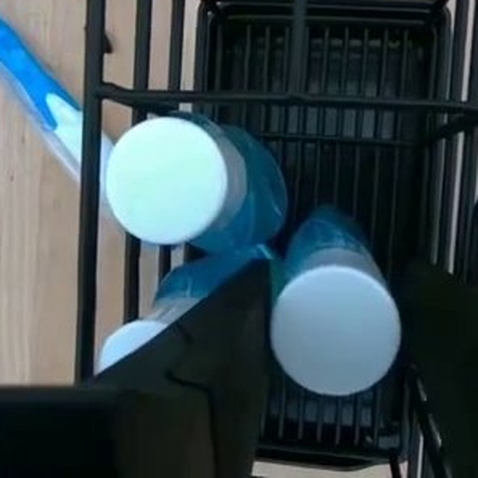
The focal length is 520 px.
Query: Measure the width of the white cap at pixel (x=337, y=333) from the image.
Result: 0.9 inches
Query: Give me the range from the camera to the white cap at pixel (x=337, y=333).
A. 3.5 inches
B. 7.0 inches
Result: A
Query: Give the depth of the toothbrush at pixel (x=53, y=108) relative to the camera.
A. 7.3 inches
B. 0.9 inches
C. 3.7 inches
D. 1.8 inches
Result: A
